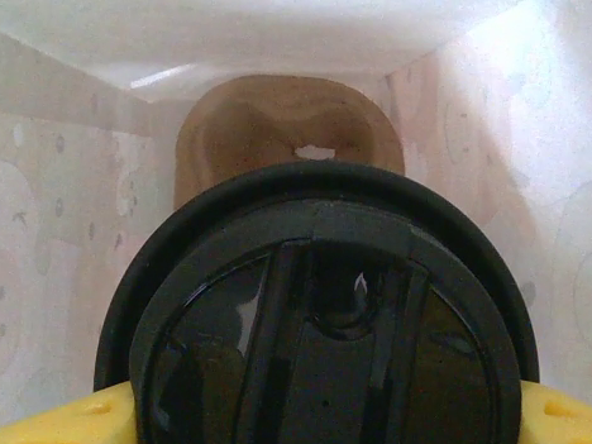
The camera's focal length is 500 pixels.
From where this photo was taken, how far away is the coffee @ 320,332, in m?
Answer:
0.086
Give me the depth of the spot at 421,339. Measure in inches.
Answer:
3.4
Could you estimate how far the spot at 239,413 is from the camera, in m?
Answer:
0.085
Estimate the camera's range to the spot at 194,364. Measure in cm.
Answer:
8.7
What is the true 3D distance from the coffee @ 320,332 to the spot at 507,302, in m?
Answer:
0.041
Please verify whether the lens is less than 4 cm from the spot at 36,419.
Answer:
No
